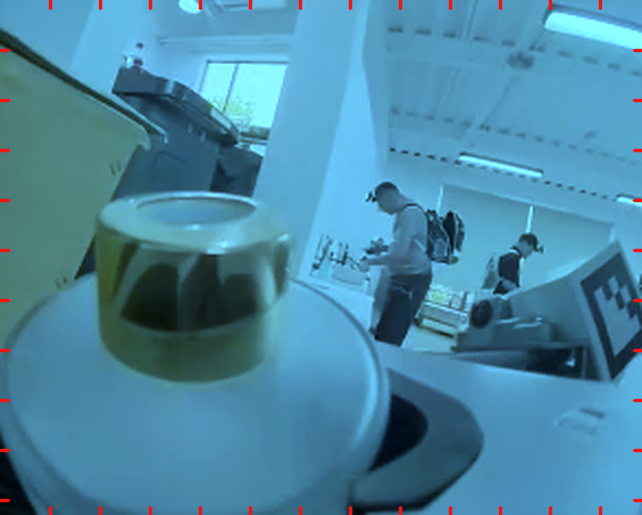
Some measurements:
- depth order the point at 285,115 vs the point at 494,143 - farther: The point at 494,143.
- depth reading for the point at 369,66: 2.93 m.
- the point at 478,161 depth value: 4.98 m.
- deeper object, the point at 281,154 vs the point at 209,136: The point at 281,154.
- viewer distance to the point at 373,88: 3.45 m.
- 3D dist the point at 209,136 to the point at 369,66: 2.58 m.
